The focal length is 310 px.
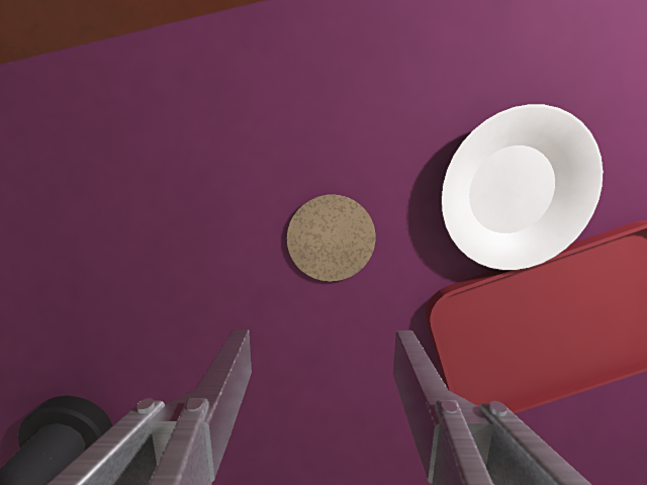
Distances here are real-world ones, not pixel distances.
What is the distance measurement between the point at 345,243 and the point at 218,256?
0.129 metres

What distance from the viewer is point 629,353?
368 millimetres

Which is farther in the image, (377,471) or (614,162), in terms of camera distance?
(377,471)

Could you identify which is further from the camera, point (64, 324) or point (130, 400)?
point (130, 400)

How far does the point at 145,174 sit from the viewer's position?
0.968 ft

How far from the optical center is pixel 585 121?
30.2 cm

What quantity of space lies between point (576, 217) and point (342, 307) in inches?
9.87

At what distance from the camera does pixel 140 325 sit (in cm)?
33.3

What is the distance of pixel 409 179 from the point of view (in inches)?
12.13

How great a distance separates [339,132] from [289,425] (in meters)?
0.337

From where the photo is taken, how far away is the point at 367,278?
1.089ft

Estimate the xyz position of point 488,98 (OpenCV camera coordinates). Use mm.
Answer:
(155, -135, 293)

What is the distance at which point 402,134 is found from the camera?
29.7cm

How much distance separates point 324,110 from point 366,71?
0.167 ft

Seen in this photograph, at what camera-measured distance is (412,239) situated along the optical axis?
324mm

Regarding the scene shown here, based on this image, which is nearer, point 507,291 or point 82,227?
point 82,227

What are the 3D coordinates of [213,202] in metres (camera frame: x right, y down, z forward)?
(-0.107, -0.039, 0.305)
